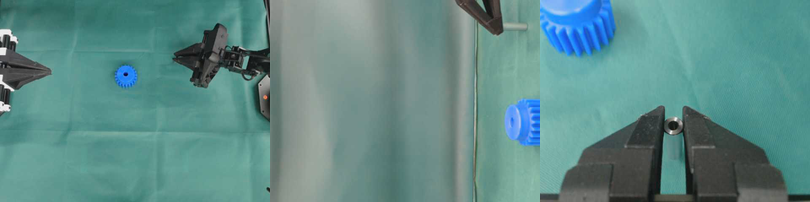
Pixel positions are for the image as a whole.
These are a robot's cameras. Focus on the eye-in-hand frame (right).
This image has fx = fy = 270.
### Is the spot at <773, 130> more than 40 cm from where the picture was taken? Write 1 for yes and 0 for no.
0

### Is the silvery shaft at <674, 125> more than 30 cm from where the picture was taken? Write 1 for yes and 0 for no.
0

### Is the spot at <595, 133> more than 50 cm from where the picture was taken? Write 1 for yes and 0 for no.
0

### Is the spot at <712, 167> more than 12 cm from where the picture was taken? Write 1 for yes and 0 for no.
0

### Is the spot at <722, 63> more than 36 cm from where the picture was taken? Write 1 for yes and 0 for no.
0

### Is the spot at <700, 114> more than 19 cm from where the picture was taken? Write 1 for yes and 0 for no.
0

